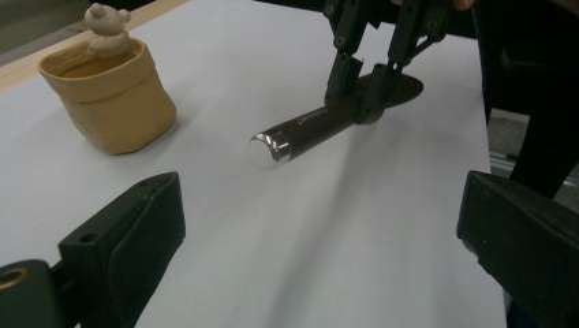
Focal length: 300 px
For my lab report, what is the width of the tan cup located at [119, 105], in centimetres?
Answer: I'd estimate 7.7 centimetres.
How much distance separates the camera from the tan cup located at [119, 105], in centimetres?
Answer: 23.2 centimetres from the camera.
